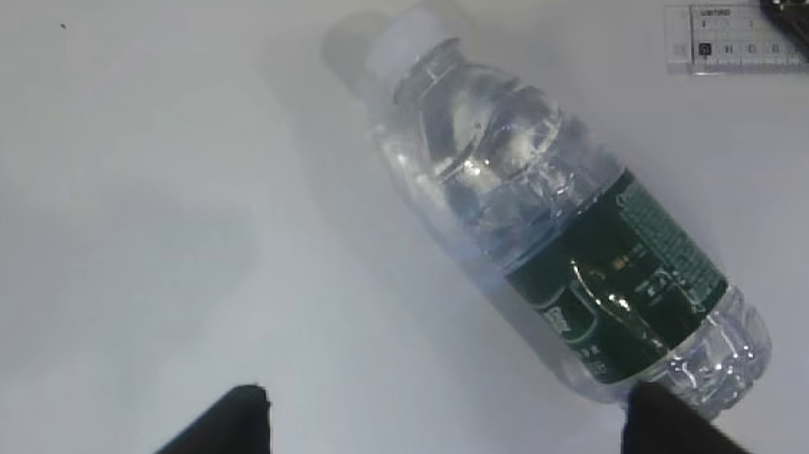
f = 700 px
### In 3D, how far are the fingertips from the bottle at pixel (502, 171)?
13.5 cm

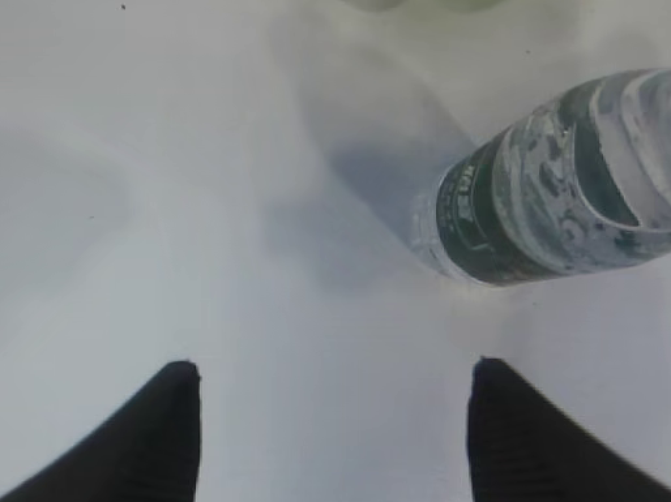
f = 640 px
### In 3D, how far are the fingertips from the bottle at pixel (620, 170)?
10.4 cm

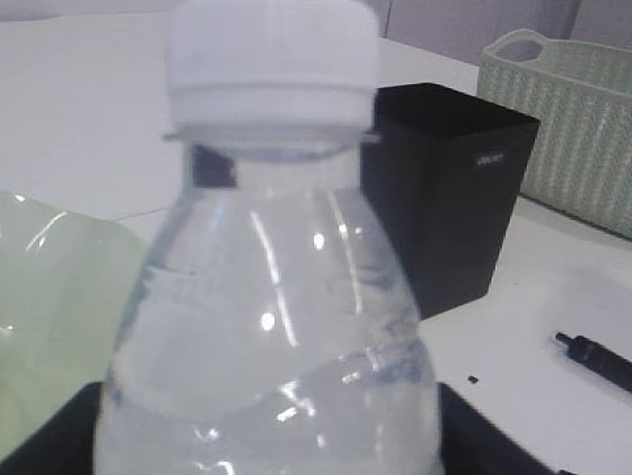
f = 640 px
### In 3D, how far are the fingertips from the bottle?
2.9 cm

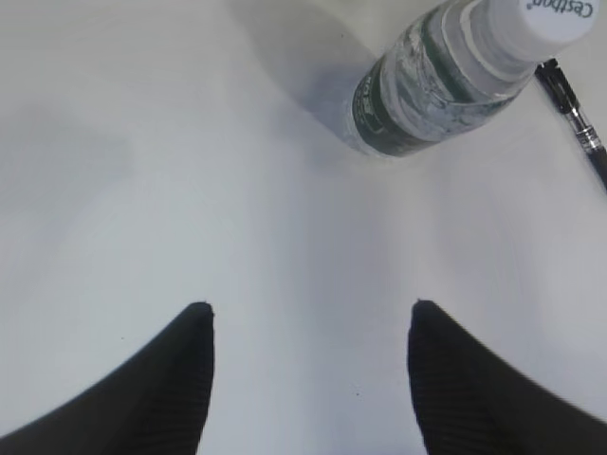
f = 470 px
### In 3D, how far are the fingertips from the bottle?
12.4 cm

